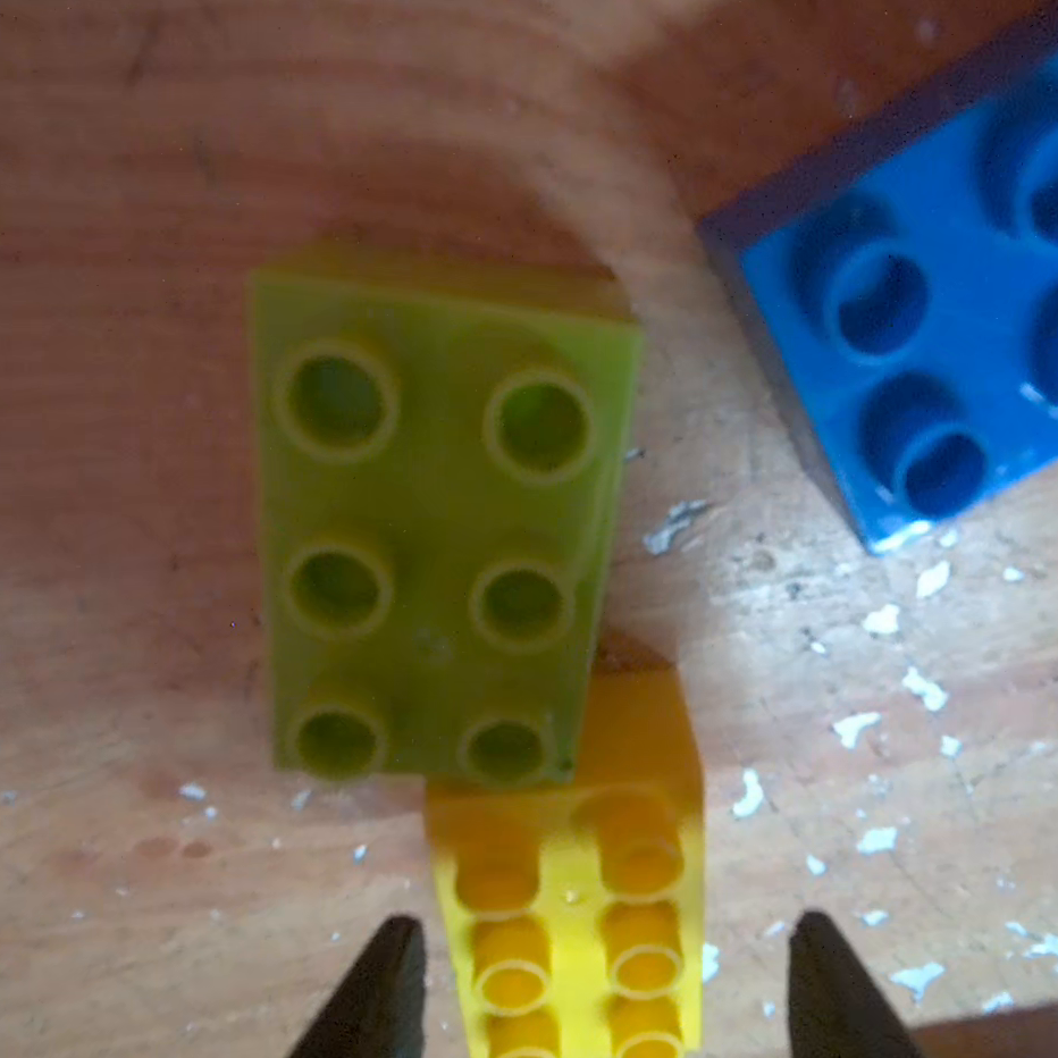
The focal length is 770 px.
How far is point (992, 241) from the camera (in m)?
0.06
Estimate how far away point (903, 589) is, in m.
0.10
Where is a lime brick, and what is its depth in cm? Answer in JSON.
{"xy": [438, 377], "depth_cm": 6.3}
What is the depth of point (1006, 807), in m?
0.12
